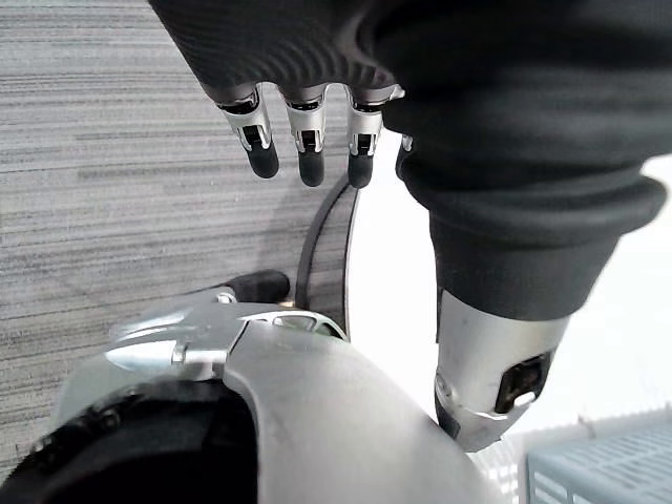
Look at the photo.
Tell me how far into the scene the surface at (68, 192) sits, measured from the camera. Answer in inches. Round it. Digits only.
21

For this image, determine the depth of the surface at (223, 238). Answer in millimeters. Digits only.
567

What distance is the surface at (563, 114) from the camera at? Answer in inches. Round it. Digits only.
2

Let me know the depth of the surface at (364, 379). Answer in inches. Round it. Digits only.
4

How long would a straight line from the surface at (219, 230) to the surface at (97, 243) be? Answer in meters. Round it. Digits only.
0.20

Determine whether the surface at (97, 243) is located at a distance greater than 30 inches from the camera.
No.

